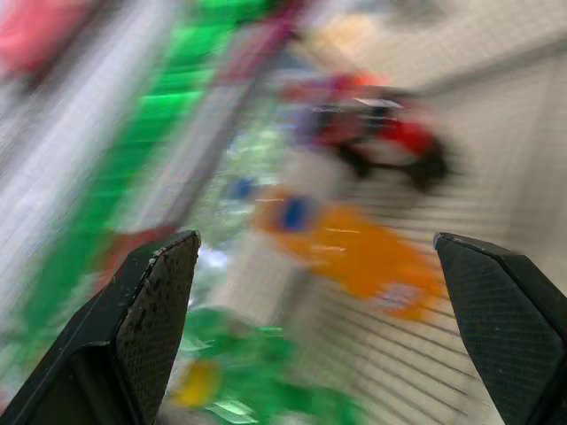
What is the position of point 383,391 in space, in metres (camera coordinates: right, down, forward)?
(0.078, 0.141, 0.276)

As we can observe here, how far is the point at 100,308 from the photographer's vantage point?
0.209 feet

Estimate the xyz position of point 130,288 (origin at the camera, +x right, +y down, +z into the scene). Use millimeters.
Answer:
(-30, 14, 67)

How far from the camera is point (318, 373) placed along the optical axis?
1.080 feet

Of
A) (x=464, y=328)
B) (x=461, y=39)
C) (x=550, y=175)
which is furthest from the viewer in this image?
(x=461, y=39)

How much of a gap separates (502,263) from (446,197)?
0.27 m

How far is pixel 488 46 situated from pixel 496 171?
0.604ft

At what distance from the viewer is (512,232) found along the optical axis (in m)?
0.26

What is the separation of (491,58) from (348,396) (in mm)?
375

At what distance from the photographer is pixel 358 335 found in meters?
0.32

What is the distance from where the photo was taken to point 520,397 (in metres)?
0.07

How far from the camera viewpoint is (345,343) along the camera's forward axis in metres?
0.33

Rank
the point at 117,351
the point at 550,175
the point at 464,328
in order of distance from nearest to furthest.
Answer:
the point at 117,351
the point at 464,328
the point at 550,175

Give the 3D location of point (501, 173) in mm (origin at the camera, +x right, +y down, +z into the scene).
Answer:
(185, -36, 294)

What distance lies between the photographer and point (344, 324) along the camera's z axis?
34.3cm

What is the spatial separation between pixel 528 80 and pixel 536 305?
349mm

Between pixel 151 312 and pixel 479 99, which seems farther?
pixel 479 99

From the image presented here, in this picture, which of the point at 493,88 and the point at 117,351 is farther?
the point at 493,88

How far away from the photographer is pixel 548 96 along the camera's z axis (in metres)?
0.30

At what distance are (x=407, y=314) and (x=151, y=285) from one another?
0.27m

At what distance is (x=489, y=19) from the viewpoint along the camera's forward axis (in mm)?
413

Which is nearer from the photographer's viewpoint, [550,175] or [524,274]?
[524,274]
